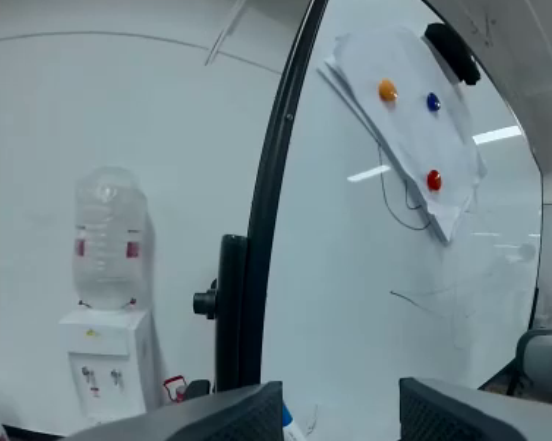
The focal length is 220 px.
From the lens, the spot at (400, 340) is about 23.0 cm away.
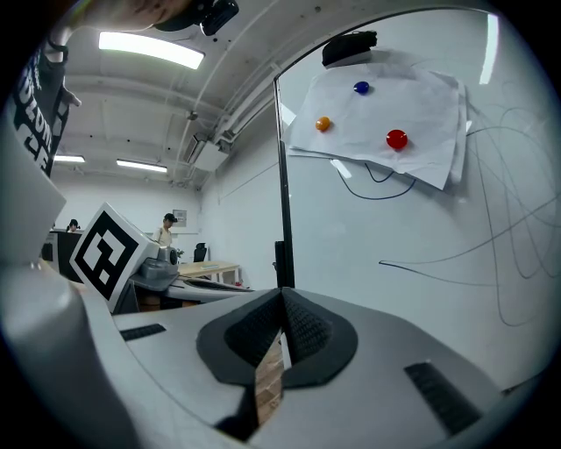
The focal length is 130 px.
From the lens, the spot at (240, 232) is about 228.2 cm away.
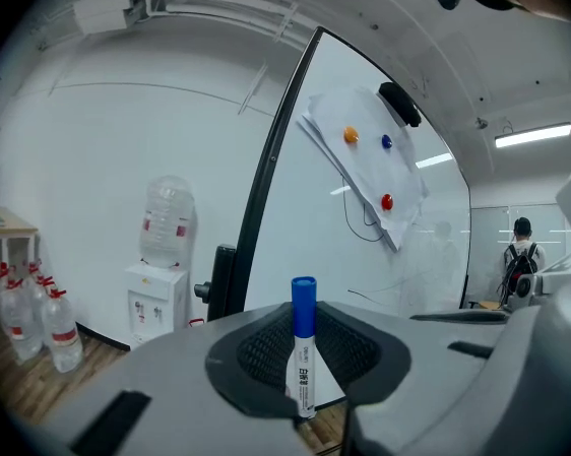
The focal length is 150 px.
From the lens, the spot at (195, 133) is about 95.7 cm away.
